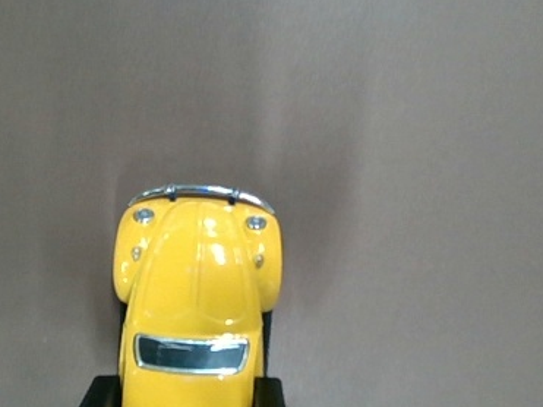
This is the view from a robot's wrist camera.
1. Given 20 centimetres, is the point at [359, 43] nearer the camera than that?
Yes.
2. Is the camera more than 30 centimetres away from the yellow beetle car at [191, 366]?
No.
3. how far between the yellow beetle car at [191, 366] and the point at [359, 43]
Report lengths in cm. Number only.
10.2
